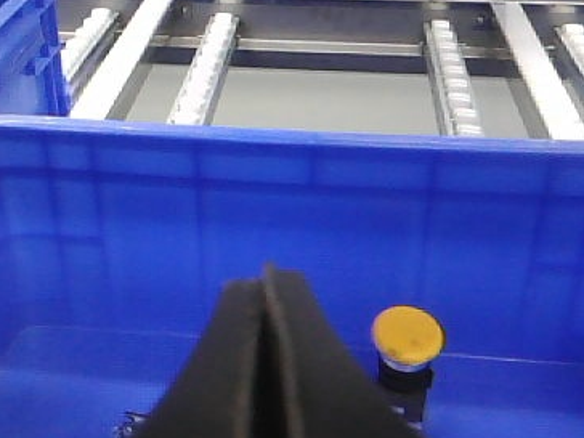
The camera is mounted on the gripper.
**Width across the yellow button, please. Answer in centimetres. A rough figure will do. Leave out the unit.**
4

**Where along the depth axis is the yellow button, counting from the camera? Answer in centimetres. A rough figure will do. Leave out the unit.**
43

